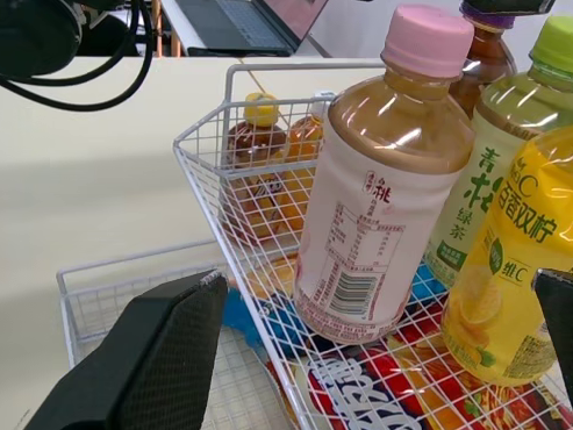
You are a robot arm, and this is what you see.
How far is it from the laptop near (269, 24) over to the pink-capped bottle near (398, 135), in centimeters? roughly 109.8 centimeters
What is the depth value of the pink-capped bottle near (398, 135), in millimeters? Roughly 175 millimeters.
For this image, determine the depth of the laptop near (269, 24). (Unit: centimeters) I'd say 112.3 centimeters.
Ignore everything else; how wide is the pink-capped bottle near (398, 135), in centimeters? Best guess: 5.6 centimeters.
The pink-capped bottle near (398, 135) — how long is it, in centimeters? I'd put the pink-capped bottle near (398, 135) at 15.8 centimeters.
